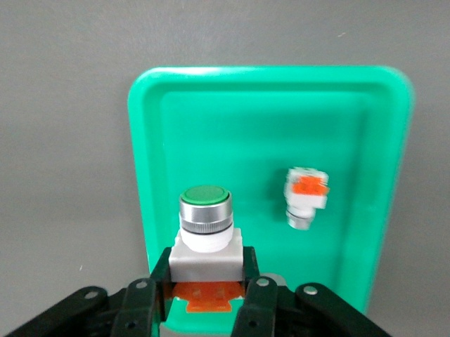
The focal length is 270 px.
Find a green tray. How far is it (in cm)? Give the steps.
Position in the image: (230, 128)
Opposite edges: (132, 141), (392, 193)
Span in pixels = √((392 − 132)² + (193 − 141)²) = 265 px
Physical span ≈ 26.6 cm
Depth = focal length × physical span / span in pixels = 270 × 26.6 / 265 = 27.1 cm
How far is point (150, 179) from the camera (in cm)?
28.2
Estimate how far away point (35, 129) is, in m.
0.297
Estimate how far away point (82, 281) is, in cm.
37.1
